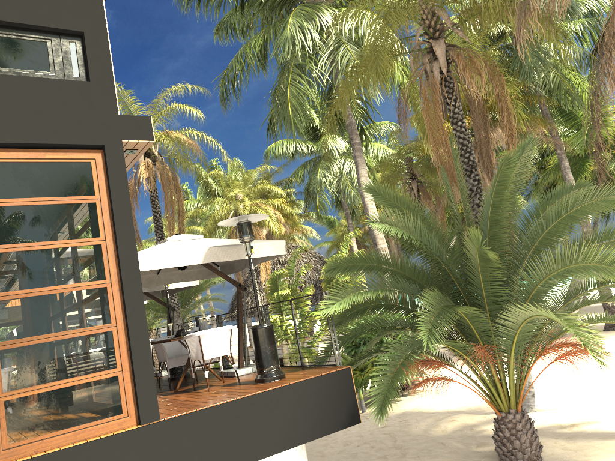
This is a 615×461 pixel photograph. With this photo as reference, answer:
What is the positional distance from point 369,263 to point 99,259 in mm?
4359

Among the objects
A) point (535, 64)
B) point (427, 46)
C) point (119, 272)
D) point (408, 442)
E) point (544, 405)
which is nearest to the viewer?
point (119, 272)

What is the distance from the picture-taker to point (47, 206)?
5357mm

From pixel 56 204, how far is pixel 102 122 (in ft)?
3.40

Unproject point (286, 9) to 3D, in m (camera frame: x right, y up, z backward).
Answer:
(-0.71, 7.23, -18.28)

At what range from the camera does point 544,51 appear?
64.5 ft

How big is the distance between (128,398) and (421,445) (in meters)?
5.48

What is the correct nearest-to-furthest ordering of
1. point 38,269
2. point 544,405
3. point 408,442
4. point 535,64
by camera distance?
point 38,269, point 408,442, point 544,405, point 535,64

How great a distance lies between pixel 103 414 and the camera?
17.0 feet

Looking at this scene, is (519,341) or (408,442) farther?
(408,442)

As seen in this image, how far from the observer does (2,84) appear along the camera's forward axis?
209 inches

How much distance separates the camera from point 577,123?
26.3m

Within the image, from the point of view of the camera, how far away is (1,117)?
17.2 ft

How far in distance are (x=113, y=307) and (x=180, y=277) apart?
159 inches

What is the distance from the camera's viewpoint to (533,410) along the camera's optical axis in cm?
957

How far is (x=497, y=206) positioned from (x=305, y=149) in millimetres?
25726

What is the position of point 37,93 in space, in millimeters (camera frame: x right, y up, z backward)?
(-2776, 1307, -5476)

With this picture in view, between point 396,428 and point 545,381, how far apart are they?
4.94 m

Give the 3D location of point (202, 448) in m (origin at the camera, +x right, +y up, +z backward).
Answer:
(-1.09, -2.39, -5.56)

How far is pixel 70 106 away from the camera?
5629 mm

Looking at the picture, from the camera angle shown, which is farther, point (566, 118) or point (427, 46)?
point (566, 118)

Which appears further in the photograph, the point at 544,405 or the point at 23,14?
the point at 544,405

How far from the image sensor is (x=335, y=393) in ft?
21.7
